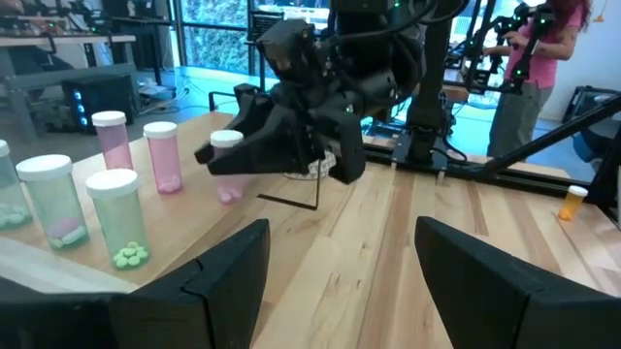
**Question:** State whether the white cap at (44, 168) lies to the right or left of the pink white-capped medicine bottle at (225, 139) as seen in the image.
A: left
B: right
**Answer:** A: left

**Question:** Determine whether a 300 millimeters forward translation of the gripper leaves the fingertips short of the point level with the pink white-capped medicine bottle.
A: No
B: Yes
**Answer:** A: No

